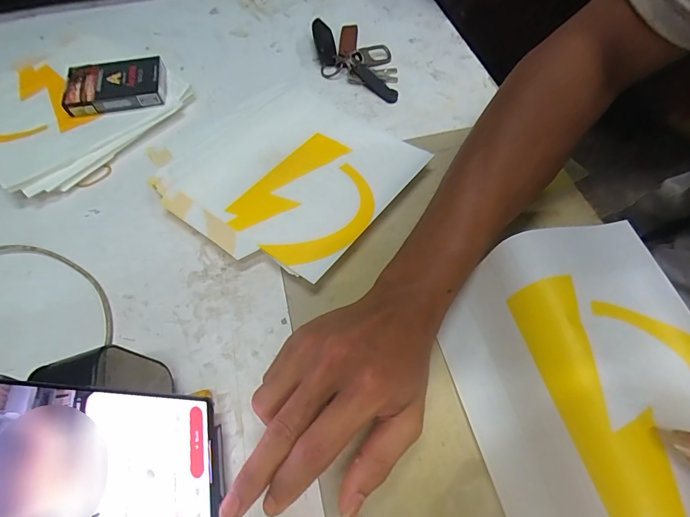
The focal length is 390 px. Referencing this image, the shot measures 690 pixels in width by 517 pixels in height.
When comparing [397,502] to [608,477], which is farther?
[397,502]

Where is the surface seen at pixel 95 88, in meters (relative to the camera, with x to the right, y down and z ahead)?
(-0.260, -0.177, 0.402)

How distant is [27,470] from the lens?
0.511 ft

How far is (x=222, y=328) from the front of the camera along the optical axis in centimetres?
30.1

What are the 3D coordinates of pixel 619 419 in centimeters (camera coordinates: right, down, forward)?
(13.8, 8.1, 19.4)

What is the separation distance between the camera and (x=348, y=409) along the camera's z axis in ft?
0.65

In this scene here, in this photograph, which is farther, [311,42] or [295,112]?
[311,42]

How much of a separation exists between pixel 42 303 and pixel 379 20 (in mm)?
516

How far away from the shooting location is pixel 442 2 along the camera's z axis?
545mm

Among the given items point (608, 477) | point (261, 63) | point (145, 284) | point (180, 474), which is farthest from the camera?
point (261, 63)

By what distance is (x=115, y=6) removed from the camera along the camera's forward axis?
0.56m

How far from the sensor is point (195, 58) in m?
0.48

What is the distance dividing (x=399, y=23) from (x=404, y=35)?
0.125ft

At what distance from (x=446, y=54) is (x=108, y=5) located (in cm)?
48.3

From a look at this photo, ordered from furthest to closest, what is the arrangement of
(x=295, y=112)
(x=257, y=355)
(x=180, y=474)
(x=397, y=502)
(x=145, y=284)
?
(x=295, y=112), (x=145, y=284), (x=257, y=355), (x=397, y=502), (x=180, y=474)

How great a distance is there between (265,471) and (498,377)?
0.15m

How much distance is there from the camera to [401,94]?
43.9 cm

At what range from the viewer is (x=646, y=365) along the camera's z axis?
0.740ft

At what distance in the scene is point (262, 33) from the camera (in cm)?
51.8

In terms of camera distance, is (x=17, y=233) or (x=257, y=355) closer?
(x=257, y=355)

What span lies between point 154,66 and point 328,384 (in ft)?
1.33

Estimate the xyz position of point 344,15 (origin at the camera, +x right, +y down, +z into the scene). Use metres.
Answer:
(0.000, -0.335, 0.532)

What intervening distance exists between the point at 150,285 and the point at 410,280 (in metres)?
0.21
